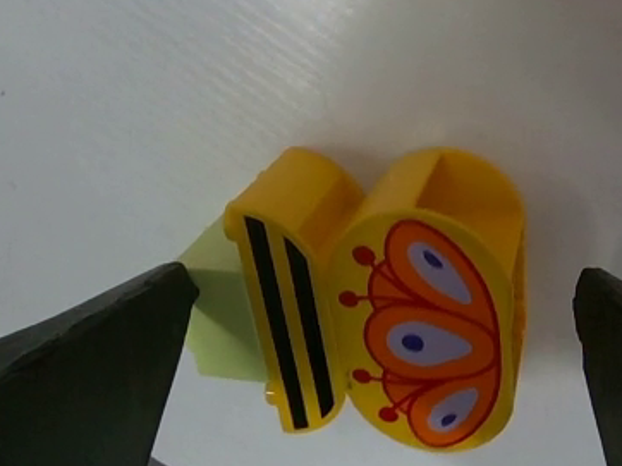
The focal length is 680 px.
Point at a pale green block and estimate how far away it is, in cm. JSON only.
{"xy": [224, 343], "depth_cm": 15.6}
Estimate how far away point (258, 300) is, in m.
0.14
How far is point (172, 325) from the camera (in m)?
0.14
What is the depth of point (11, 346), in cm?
9.7
